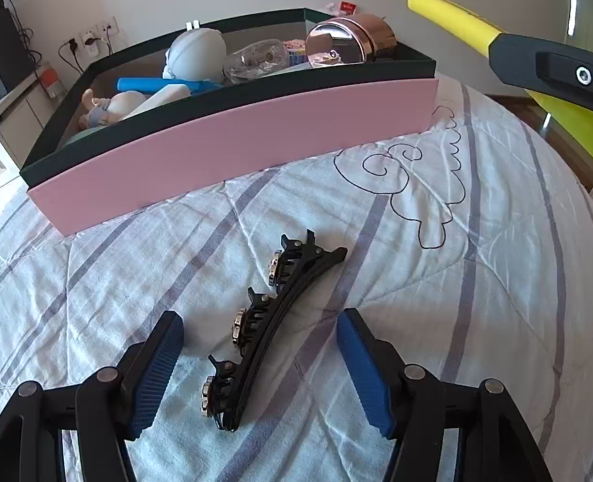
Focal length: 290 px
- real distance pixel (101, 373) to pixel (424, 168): 19.6 centimeters
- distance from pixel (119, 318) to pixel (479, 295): 17.3 centimeters
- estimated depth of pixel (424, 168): 17.3 centimeters
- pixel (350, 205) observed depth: 15.7 centimeters
